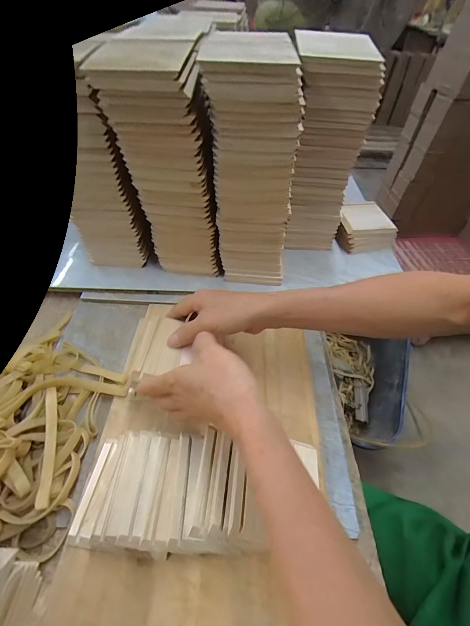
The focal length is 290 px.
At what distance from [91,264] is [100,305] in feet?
0.287

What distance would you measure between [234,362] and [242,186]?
24.7 cm

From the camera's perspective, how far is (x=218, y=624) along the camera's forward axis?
244 mm

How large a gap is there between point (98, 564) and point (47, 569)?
5.5 centimetres

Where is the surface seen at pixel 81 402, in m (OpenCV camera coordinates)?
(-0.196, 0.114, 0.375)

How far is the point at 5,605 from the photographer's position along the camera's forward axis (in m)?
0.203

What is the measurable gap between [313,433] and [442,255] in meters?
1.699

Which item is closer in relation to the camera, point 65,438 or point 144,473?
point 144,473

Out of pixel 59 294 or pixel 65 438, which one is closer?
pixel 65 438

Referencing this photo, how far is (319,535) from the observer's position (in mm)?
175

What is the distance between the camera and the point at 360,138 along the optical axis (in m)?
0.425

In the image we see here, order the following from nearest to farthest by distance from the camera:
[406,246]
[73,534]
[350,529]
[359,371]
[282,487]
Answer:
[282,487], [73,534], [350,529], [359,371], [406,246]

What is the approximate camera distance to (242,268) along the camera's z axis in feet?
1.624

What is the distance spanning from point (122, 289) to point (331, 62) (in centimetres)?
42.2

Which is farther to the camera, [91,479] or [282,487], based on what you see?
[91,479]

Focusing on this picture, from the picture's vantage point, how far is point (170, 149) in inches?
13.86

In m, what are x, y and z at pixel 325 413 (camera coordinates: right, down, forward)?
(0.119, 0.131, 0.385)

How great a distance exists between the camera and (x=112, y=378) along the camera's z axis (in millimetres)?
390

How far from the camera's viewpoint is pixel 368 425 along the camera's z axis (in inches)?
39.04

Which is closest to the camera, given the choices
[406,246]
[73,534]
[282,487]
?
[282,487]

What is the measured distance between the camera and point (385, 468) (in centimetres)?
98.8

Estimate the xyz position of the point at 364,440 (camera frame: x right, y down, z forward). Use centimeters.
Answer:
(37.4, 36.8, 84.4)

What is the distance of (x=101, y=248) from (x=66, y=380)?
0.228m
